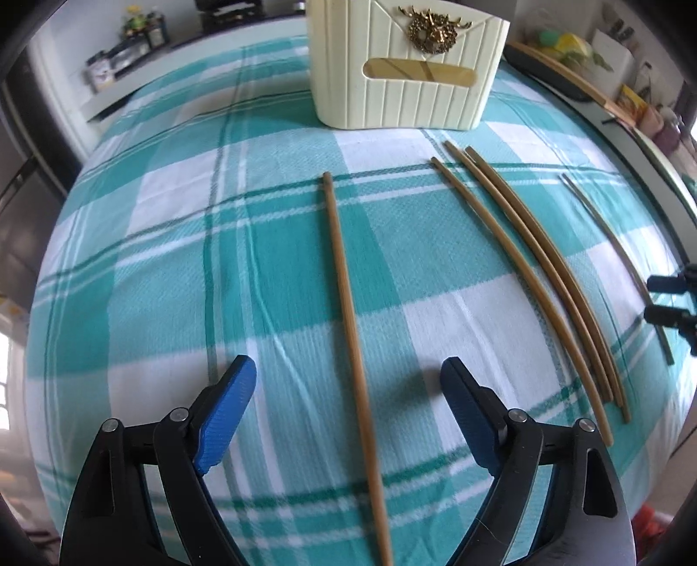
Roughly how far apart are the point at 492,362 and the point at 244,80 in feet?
1.368

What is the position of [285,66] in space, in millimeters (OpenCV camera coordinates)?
(-89, -327, 290)

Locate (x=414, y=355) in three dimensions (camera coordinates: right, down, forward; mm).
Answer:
(32, 31, 120)

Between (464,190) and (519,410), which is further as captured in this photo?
(464,190)

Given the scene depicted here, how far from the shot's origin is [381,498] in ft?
0.294

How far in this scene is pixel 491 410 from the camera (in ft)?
0.240

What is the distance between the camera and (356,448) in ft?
0.332

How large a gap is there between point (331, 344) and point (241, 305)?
0.164ft

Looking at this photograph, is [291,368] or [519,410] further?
[291,368]

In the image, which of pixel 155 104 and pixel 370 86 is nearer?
pixel 370 86

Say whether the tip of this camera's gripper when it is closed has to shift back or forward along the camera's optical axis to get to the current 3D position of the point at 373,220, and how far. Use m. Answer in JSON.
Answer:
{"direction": "forward", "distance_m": 0.023}

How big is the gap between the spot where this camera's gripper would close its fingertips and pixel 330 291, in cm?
3.4

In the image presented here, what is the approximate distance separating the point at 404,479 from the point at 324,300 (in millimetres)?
93

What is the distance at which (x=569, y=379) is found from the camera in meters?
0.108

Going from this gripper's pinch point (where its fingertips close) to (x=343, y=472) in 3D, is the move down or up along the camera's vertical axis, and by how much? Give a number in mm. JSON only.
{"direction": "down", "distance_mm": 44}

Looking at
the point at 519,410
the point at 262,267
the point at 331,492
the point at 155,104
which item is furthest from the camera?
the point at 155,104

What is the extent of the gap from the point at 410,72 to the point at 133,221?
242 mm

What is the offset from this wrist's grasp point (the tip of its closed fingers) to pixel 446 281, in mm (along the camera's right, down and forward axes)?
(53, -39, 6)

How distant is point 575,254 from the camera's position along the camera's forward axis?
0.148m

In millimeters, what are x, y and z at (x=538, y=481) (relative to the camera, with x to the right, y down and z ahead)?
(100, 101, 85)

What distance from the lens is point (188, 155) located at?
19.0cm

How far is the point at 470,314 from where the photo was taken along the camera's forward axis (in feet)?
0.420

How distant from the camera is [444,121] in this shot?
196 mm

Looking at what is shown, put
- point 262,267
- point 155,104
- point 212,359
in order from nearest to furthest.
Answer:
point 212,359, point 262,267, point 155,104

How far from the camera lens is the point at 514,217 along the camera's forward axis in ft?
0.502

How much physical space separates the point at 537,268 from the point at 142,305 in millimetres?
245

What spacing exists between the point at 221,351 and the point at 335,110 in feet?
0.629
